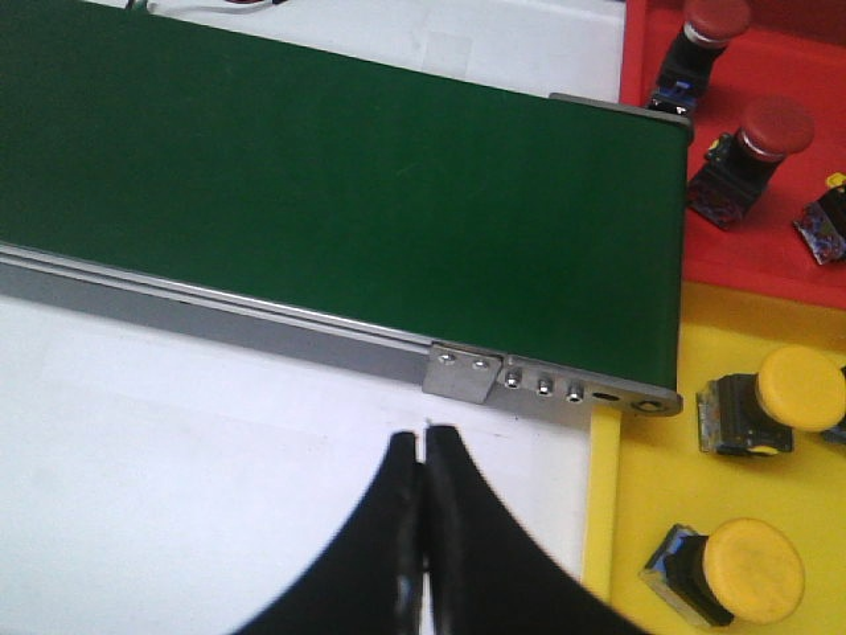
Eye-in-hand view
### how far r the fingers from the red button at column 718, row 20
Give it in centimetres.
36.1 cm.

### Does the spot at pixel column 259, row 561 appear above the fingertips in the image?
No.

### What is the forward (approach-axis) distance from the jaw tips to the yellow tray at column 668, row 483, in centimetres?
18.6 cm.

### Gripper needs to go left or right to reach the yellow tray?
Right.

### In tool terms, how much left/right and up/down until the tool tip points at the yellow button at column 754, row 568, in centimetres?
Right: 12.4 cm; down: 11.1 cm.

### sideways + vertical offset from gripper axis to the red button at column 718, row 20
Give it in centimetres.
Right: 16.5 cm; up: 9.0 cm.

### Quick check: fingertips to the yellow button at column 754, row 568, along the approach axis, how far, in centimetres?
10.1 cm.

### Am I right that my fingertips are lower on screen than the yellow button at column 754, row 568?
No.

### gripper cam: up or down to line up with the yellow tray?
Down.

